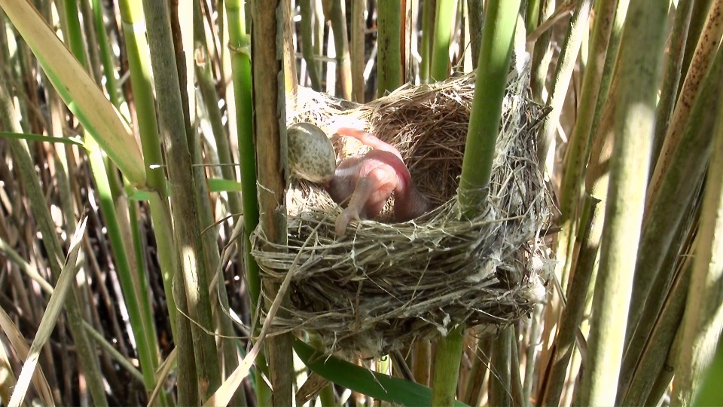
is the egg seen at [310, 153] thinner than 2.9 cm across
Yes
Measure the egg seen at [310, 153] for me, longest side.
1.7 cm
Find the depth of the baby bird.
26.3 cm
